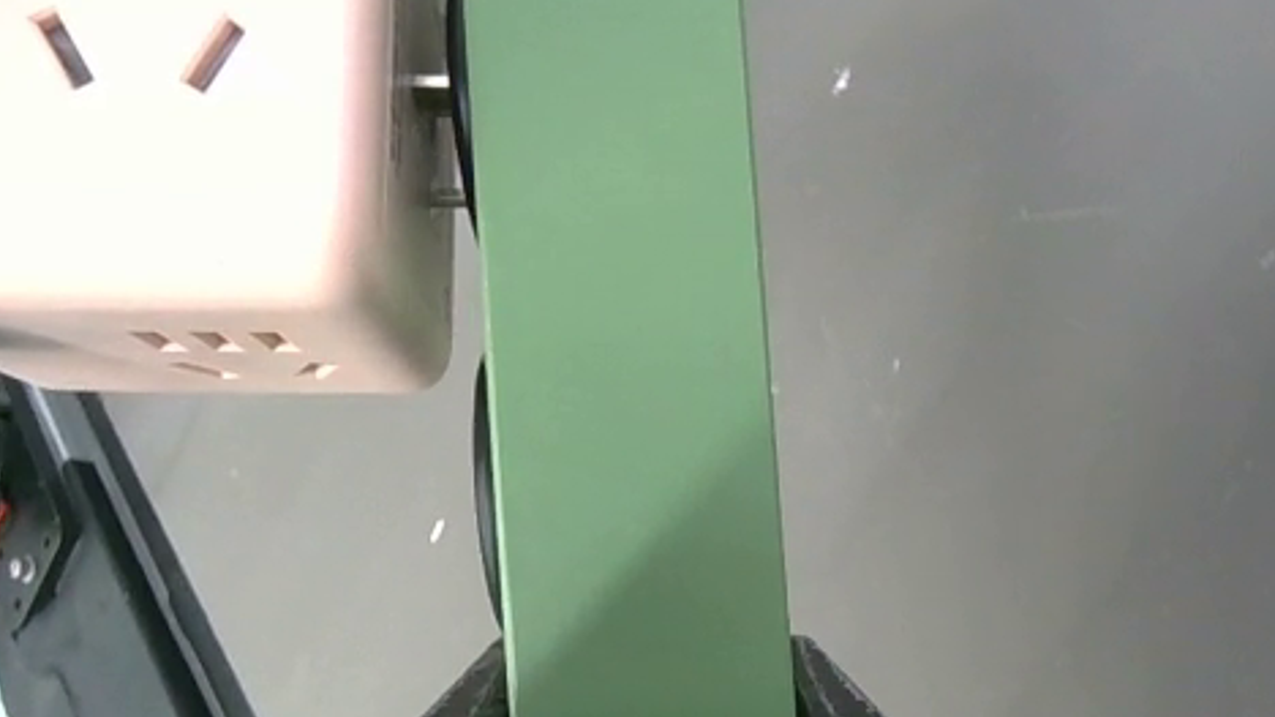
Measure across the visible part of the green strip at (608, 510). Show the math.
True span ≈ 2.7 cm
Edges: (502, 518), (776, 499)
Span in the image = √((776 − 502)² + (518 − 499)²) = 275 px
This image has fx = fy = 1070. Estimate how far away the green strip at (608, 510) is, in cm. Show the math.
Depth = focal length × true span / span in the image = 1070 × 2.7 / 275 = 10.5 cm
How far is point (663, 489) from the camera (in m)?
0.10
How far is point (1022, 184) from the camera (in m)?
0.24
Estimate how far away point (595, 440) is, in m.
0.10
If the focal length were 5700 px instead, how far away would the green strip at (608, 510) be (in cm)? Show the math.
Depth = focal length × true span / span in the image = 5700 × 2.7 / 275 = 56.0 cm
